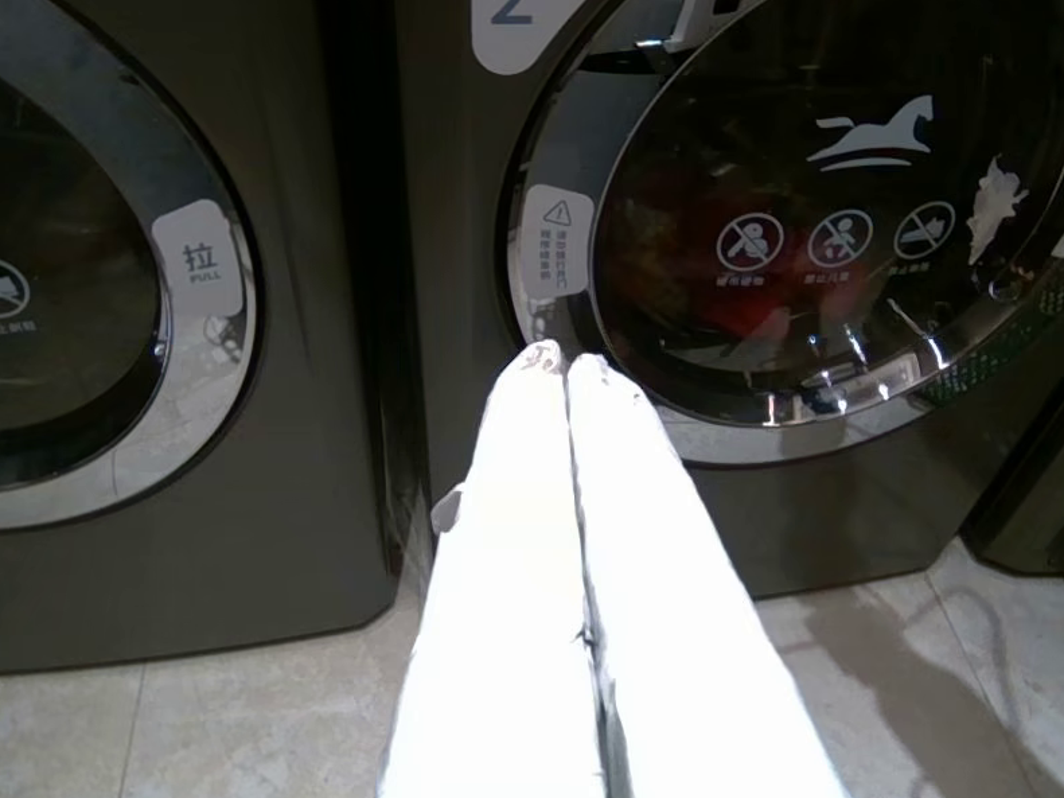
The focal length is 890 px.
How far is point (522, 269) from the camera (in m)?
0.699
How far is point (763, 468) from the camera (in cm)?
91.5
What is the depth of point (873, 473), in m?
0.955
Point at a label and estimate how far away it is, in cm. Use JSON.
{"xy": [193, 230], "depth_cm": 64.5}
